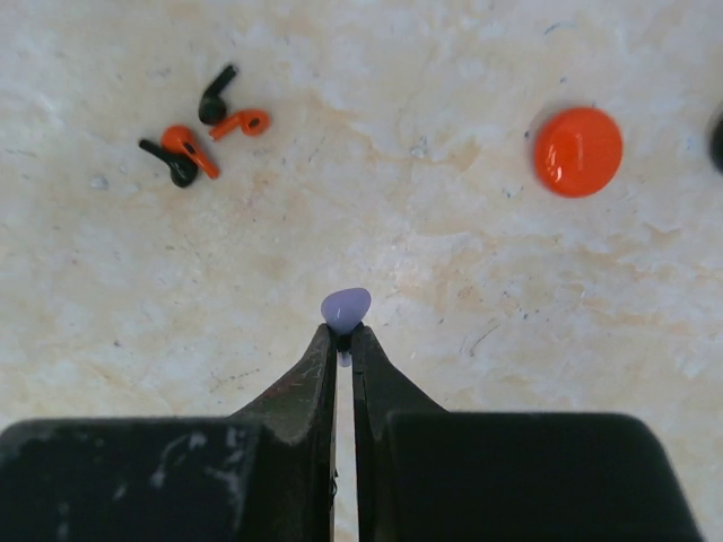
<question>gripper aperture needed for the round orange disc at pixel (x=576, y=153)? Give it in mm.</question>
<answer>It measures about 47 millimetres.</answer>
